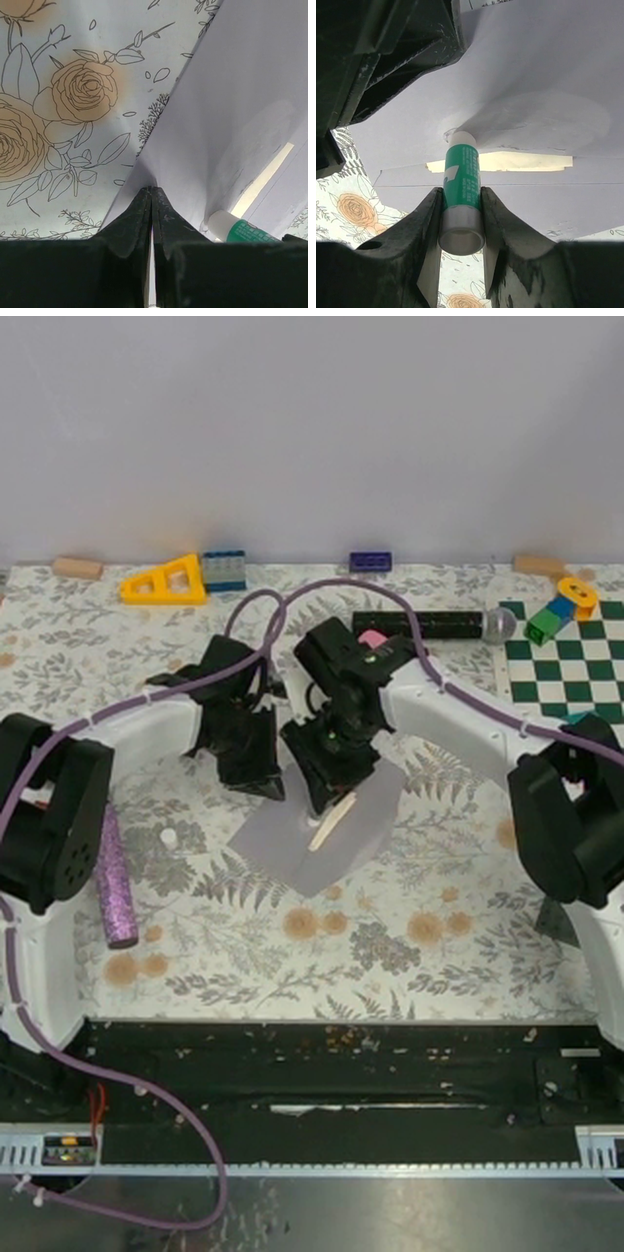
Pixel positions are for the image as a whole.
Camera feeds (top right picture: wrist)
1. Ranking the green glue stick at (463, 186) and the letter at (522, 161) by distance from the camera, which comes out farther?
My answer is the letter.
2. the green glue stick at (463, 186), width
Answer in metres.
That'd be about 0.017 metres.
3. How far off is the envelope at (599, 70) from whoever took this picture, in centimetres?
About 14.0 centimetres.
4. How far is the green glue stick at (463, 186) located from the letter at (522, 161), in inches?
That's roughly 2.5 inches.
